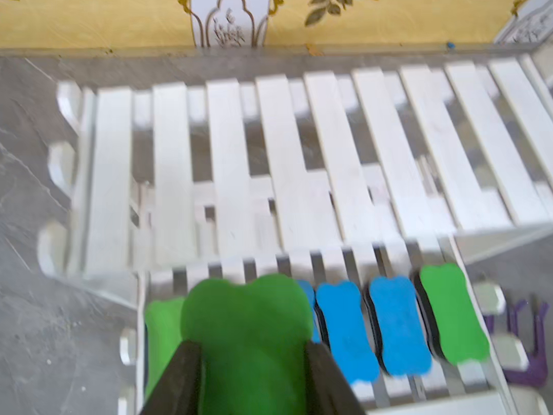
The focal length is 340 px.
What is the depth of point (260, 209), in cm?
18.1
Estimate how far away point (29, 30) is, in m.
0.57
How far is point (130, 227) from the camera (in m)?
0.17
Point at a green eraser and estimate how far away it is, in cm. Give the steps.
Location: (464, 344)
Opposite edges: (434, 318), (473, 308)
Span in the image = sqrt((473 - 434)^2 + (318 - 308)^2) = 40 px
Physical span: about 3.5 cm
Distance from the camera = focal length * physical span / span in the image = 340 * 3.5 / 40 = 29.8 cm
